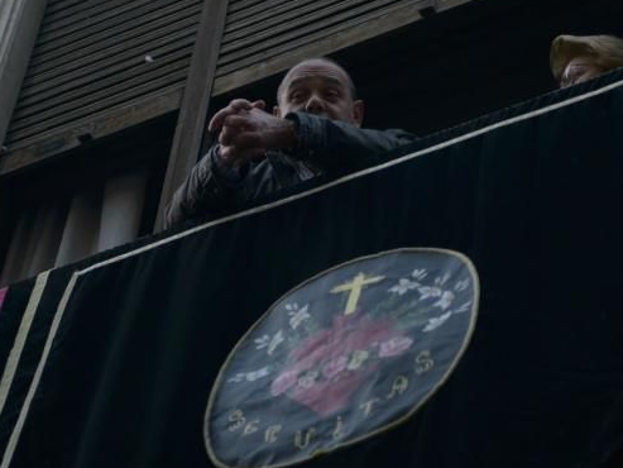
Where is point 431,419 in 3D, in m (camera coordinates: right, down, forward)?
(0.30, 0.46, 4.89)

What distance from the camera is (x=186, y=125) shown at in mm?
7401

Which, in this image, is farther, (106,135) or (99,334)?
(106,135)

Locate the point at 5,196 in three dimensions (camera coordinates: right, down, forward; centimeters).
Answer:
(-120, -15, 778)

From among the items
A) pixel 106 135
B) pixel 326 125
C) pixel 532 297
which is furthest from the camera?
pixel 106 135

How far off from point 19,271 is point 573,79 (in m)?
2.41

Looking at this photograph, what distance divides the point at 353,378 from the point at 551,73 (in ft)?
8.12

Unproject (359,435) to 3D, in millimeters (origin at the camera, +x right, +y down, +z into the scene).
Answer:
(122, 511, 5007)

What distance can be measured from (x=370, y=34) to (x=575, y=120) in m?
1.89

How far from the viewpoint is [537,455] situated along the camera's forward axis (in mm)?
4608

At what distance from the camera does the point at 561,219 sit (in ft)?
17.1

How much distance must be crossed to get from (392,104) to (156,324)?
6.29ft

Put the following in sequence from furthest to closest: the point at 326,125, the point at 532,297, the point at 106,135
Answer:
the point at 106,135, the point at 326,125, the point at 532,297

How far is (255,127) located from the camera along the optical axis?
19.6 ft

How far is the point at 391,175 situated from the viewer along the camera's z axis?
19.1 feet

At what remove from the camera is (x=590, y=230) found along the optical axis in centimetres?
510

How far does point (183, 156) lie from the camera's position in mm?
7212

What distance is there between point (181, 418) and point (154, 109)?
2392 millimetres

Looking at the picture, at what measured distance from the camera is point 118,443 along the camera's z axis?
5.49m

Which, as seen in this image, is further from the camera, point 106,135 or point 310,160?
point 106,135

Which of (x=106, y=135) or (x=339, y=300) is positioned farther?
(x=106, y=135)

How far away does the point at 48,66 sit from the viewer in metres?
8.21

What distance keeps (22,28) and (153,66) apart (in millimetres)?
743
